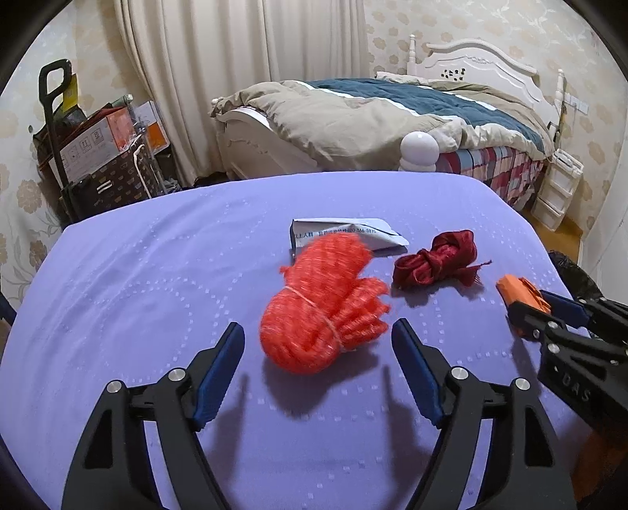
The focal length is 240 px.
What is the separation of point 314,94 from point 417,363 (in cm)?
82.7

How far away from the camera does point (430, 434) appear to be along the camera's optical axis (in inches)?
3.70

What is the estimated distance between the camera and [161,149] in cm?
119.6

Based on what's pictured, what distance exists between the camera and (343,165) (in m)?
0.382

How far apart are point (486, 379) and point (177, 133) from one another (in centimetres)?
192.2

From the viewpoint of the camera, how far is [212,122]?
1399 mm

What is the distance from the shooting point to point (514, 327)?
12.6 centimetres

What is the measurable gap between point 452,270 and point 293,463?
15.8cm

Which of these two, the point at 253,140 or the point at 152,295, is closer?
the point at 152,295

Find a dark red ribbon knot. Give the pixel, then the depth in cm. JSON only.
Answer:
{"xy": [436, 259], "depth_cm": 15.2}

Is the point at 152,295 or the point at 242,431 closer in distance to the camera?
the point at 242,431

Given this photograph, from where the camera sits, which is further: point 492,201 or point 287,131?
point 287,131

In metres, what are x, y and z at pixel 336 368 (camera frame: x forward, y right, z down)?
(0.129, 0.011, 0.060)

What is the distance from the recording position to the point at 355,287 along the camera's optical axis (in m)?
0.122

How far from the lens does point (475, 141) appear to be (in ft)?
1.358

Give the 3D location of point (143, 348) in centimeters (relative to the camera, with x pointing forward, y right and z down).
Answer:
(13.7, -13.0, 6.3)

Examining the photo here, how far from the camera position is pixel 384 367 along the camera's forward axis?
126 millimetres

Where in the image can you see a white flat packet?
(355, 227)

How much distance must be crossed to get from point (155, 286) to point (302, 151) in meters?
0.383
